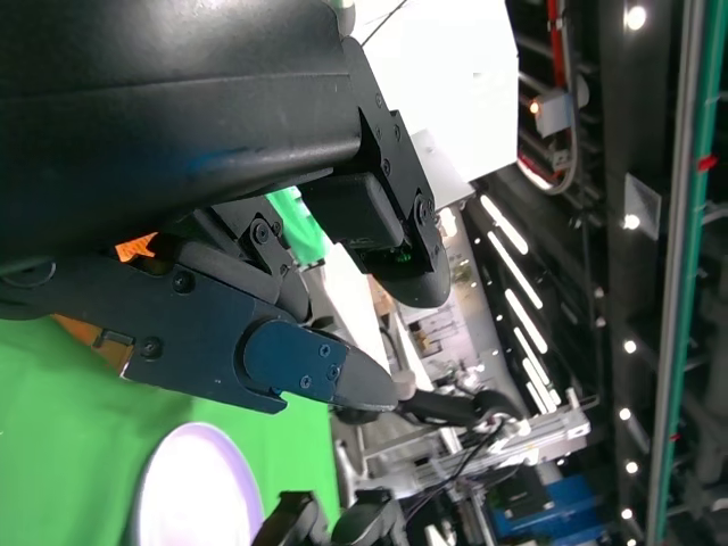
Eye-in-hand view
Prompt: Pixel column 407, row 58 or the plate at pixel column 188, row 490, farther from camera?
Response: pixel column 407, row 58

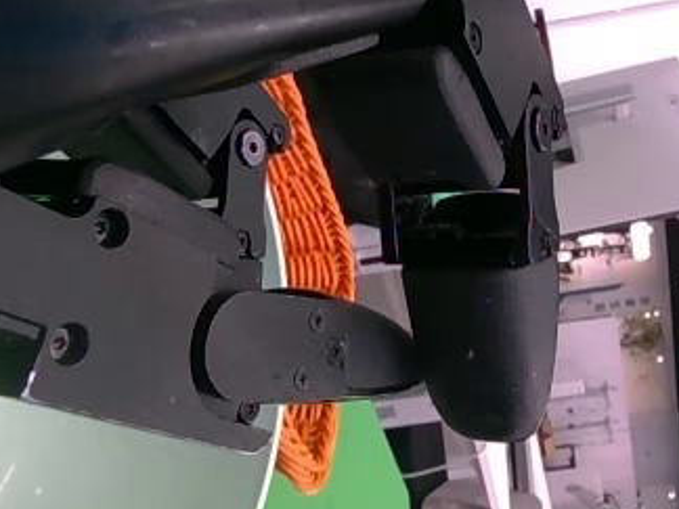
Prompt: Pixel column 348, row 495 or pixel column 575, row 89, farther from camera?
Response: pixel column 575, row 89

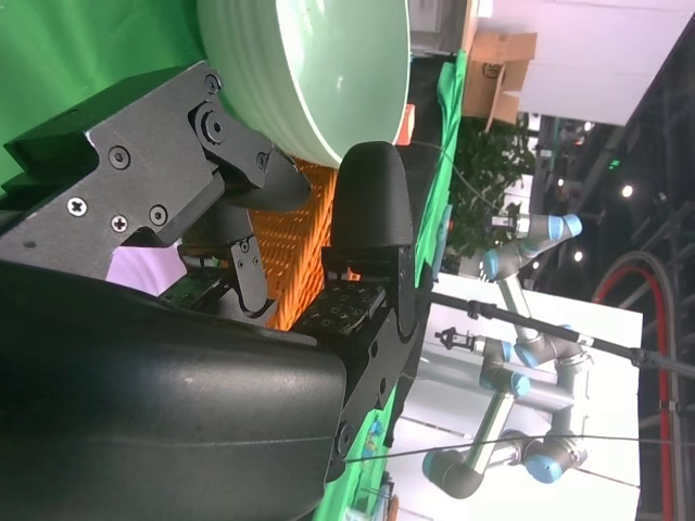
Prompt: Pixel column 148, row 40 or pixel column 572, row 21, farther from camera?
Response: pixel column 572, row 21

